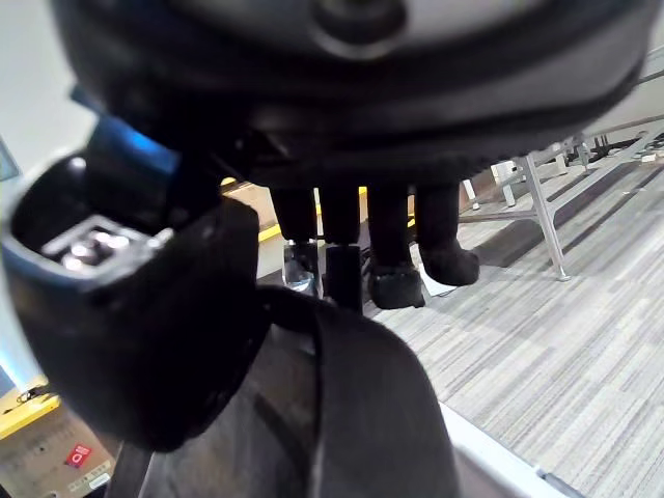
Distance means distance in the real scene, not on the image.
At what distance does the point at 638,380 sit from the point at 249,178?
3.662 feet

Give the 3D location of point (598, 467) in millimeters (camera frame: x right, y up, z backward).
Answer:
(553, -446, -661)

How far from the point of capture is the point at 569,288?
4.044 feet

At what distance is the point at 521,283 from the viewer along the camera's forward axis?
141.1 centimetres

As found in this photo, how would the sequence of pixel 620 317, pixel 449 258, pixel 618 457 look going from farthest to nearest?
pixel 620 317 → pixel 618 457 → pixel 449 258

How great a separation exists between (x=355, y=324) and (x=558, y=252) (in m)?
1.51

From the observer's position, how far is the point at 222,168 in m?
0.06

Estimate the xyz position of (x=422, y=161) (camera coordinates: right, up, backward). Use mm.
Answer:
(17, 20, -65)

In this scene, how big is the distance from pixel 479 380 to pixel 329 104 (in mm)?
1150

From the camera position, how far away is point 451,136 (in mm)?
57

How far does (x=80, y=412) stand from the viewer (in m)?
0.05

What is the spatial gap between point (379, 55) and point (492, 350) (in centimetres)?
124.6

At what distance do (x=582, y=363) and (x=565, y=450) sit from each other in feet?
0.98

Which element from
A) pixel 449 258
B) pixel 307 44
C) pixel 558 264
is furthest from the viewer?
pixel 558 264

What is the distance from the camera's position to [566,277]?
1.30m

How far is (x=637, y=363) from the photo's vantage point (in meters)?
0.83

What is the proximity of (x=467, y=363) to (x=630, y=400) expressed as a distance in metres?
0.44

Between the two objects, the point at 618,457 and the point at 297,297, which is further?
the point at 618,457

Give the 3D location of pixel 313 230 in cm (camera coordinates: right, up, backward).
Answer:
(-1.0, 1.1, -11.9)

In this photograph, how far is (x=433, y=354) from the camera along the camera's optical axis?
123.4 centimetres

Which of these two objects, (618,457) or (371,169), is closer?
(371,169)

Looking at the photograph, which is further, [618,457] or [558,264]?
[558,264]

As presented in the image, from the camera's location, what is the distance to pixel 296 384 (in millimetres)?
66
